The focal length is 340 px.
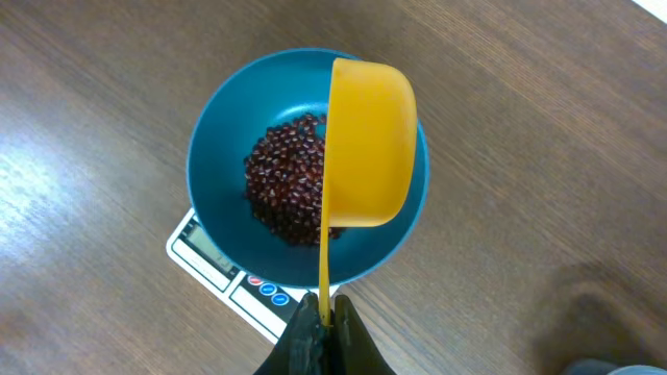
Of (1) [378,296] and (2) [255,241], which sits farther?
(1) [378,296]

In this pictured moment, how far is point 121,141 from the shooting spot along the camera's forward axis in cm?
34.8

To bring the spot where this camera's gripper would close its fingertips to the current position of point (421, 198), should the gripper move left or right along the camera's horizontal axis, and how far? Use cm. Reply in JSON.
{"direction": "right", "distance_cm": 6.2}

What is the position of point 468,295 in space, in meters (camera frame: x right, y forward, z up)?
(0.133, 0.325, -0.105)

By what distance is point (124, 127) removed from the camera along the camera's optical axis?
1.146 feet

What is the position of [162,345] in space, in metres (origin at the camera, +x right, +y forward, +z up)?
(-0.167, 0.333, -0.157)

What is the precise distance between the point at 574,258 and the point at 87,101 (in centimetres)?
51.9

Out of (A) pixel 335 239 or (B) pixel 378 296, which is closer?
(A) pixel 335 239

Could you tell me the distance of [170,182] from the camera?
343 mm

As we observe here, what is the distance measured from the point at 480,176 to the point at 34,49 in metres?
0.486

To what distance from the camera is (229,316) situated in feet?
1.090

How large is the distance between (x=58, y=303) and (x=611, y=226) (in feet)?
1.818

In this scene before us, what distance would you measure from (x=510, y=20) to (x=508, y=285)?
26.7 centimetres

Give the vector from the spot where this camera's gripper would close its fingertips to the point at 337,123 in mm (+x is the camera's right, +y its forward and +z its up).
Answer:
(2, 15, 55)

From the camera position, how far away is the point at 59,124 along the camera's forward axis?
0.352 m

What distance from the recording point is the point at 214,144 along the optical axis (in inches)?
10.21

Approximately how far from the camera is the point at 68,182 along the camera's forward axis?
0.347 m

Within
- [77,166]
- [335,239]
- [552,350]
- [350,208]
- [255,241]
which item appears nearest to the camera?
[350,208]

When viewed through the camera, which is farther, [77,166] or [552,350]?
[77,166]

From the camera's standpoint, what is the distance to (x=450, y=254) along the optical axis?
0.328 metres

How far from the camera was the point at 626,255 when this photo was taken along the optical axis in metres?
0.323

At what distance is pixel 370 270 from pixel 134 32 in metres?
0.347

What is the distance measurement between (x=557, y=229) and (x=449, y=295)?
0.403 ft

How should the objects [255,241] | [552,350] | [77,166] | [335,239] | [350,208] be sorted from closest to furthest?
[350,208], [255,241], [335,239], [552,350], [77,166]

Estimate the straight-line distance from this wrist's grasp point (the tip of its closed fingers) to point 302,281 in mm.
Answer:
146

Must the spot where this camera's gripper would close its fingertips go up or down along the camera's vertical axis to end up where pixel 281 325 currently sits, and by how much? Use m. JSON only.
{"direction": "down", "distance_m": 0.094}

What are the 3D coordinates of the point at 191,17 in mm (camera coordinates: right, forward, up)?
(-147, 355, 180)
